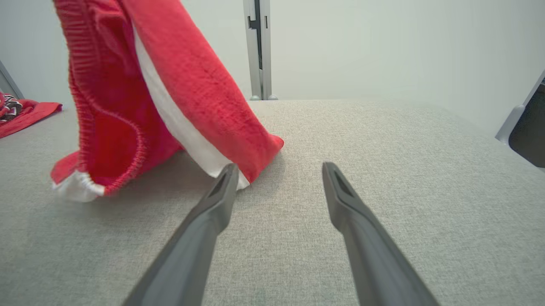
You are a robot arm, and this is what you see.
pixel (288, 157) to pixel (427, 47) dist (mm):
742
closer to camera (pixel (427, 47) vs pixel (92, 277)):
pixel (92, 277)
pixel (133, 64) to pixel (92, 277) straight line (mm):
176
